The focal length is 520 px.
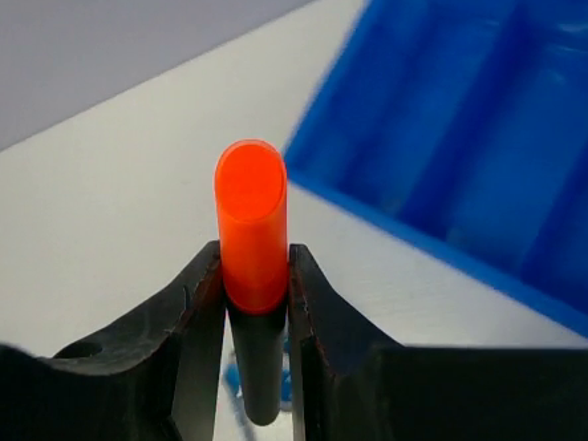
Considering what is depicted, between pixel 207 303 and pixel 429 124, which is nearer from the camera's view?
pixel 207 303

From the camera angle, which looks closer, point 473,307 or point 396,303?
point 473,307

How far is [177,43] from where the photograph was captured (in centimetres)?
54.2

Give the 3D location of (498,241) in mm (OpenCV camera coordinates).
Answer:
(145, 14, 375)

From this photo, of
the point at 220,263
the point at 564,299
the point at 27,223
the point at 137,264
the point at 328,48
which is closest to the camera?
the point at 220,263

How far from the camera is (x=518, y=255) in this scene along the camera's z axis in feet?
1.20

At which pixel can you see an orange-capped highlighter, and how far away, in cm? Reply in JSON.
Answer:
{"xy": [250, 195], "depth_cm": 10.5}

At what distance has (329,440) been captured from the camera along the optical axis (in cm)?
3.1

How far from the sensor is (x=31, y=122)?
650 mm

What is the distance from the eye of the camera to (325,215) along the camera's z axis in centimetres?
44.7

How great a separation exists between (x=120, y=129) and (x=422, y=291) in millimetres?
395

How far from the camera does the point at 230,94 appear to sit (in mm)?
531

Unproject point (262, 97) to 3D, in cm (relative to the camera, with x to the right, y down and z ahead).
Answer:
(-3.2, -12.2, 51.1)

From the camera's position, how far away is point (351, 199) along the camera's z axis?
1.135 feet

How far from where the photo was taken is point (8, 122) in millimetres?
644

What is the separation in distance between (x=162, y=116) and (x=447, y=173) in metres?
0.33

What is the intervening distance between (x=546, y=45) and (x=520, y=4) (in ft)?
0.15

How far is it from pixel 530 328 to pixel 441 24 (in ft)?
0.82
